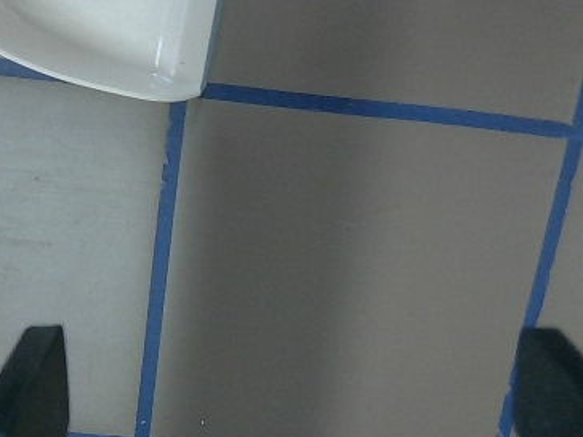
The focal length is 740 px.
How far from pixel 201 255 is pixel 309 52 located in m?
0.137

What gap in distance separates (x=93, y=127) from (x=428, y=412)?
0.274m

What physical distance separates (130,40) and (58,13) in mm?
45

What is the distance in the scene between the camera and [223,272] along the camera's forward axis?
1.478 feet

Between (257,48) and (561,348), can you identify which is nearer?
(561,348)

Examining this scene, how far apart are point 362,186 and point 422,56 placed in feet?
0.274

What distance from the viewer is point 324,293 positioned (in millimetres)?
460

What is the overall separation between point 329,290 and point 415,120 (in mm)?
115

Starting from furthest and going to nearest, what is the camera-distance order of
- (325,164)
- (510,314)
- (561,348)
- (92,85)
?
1. (510,314)
2. (325,164)
3. (92,85)
4. (561,348)

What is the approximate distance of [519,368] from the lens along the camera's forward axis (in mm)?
146

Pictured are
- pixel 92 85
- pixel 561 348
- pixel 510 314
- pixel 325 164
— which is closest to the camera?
pixel 561 348

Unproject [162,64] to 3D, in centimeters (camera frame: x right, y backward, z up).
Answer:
(-7.5, -42.1, 8.9)

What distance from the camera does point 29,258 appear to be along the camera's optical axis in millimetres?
435

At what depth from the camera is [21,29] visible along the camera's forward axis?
0.412 m

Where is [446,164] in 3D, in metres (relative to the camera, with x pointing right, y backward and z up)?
(0.092, -0.451, 0.033)

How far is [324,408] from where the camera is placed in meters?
0.476

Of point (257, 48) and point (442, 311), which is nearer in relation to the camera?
point (257, 48)

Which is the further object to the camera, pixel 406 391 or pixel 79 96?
pixel 406 391

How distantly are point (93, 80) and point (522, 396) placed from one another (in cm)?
31.9

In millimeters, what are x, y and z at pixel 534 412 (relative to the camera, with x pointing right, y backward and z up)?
(44, -140, -35)

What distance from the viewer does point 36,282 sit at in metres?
0.439

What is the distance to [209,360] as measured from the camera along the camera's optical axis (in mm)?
462

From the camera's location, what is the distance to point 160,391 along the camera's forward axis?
464 millimetres
